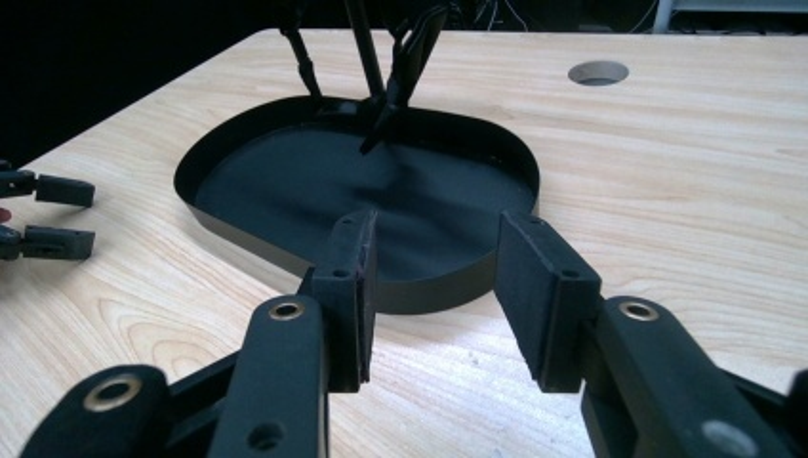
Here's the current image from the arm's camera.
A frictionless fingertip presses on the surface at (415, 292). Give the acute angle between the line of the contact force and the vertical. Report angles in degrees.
Approximately 88 deg.
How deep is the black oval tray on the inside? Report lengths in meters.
Approximately 0.03 m.
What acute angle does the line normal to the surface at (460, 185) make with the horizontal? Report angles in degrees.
Approximately 90 deg.
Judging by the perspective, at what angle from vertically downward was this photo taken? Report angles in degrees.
Approximately 47 deg.
